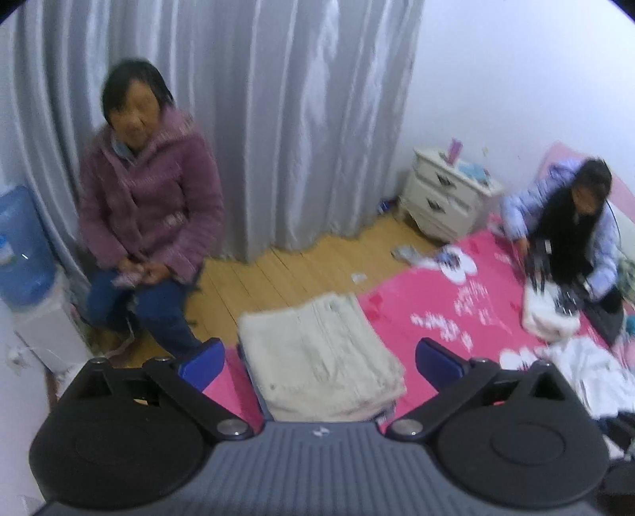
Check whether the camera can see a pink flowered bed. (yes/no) Yes
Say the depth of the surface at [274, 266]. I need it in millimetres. 1437 mm
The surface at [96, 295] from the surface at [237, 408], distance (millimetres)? 536 mm
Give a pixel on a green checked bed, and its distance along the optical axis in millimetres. Not in this picture
